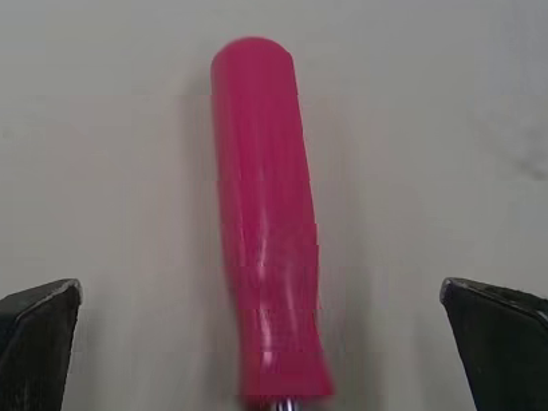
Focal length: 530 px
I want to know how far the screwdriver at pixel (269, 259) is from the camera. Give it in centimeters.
Looks like 11.1 cm.
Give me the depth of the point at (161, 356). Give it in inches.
Somewhere near 4.4 in.
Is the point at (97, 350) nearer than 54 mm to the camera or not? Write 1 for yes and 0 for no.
0
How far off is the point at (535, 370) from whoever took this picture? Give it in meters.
0.076 m or so.
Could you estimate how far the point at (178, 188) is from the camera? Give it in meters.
I'd estimate 0.133 m.
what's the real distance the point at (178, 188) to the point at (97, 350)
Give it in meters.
Close to 0.045 m.
